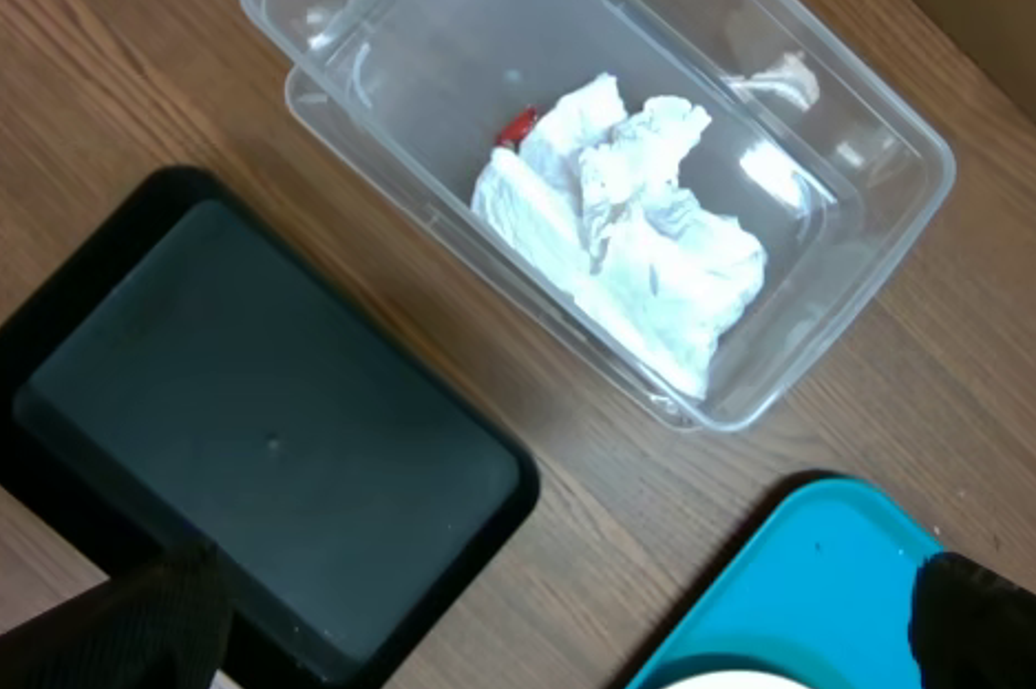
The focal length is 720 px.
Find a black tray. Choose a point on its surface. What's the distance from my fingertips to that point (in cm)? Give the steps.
Where the fingertips would meet: at (568, 580), depth ≈ 9.5 cm
Black tray: at (186, 405), depth ≈ 40.3 cm
Ahead = object depth − fingertip depth = 40.3 − 9.5 = 30.8 cm
Right of the fingertips ≈ -21.9 cm
Down from the fingertips ≈ 1.1 cm
Total distance = √(ahead² + right² + down²) = √(30.8² + (-21.9)² + 1.1²) = 37.8 cm
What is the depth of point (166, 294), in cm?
40.5
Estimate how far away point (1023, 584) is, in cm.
45.3
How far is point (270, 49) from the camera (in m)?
0.422
